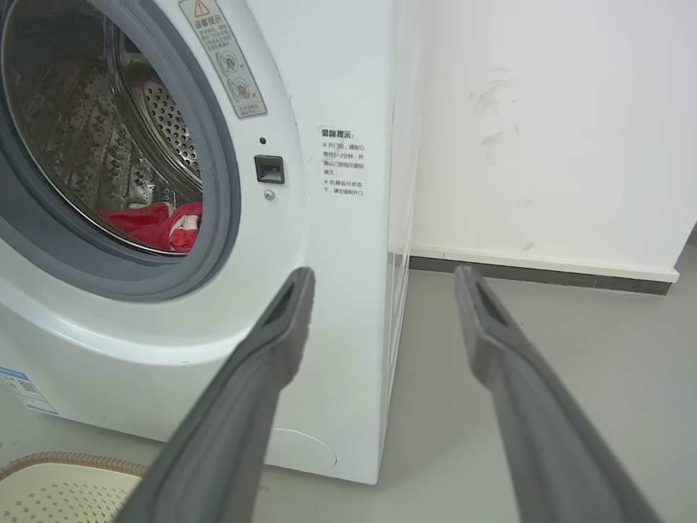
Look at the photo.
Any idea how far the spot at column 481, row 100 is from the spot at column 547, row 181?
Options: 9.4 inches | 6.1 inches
9.4 inches
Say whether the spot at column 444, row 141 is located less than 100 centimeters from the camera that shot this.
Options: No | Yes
Yes
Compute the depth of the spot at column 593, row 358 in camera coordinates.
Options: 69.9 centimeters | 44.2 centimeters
69.9 centimeters
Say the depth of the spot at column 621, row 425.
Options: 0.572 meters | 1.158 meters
0.572 meters
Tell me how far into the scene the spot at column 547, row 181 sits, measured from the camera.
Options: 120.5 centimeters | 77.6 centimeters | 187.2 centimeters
77.6 centimeters
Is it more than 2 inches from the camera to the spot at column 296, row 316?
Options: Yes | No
Yes
